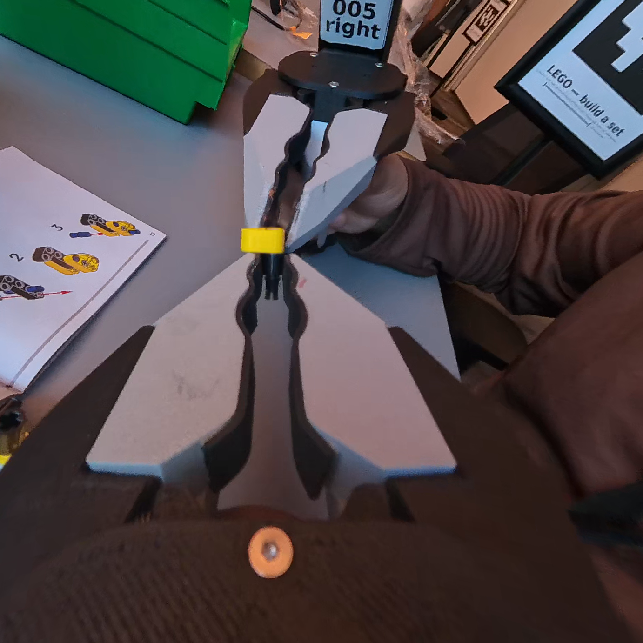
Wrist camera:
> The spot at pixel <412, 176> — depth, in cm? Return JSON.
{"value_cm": 30.6}
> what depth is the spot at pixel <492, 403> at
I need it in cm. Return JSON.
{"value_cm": 33.0}
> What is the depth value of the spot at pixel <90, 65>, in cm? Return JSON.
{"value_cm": 26.2}
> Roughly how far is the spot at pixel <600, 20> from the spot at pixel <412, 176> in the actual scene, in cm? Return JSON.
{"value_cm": 51.4}
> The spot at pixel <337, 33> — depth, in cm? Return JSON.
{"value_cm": 21.2}
